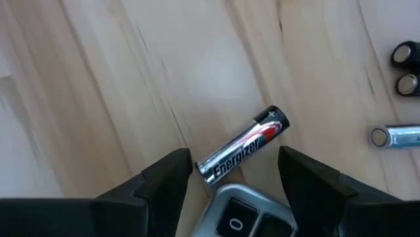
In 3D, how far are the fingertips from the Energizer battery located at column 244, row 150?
0.009 meters
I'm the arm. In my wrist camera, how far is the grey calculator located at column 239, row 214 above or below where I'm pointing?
down by 0.019 meters
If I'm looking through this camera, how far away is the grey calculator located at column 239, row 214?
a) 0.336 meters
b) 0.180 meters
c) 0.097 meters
c
